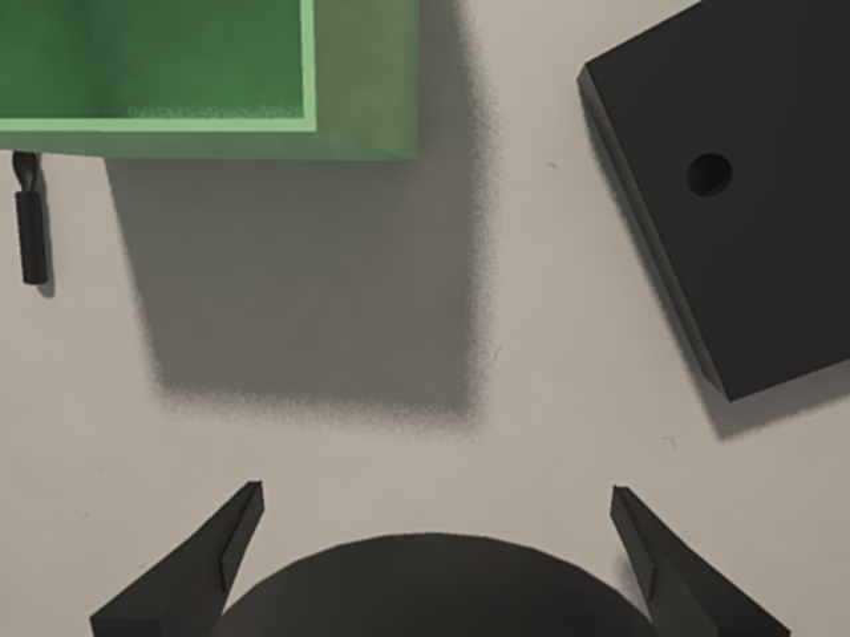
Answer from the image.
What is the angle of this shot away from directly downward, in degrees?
16
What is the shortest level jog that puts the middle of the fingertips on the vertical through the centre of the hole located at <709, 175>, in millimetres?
94
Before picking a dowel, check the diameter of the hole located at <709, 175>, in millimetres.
10
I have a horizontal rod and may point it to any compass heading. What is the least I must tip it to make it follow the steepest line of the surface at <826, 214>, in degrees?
0
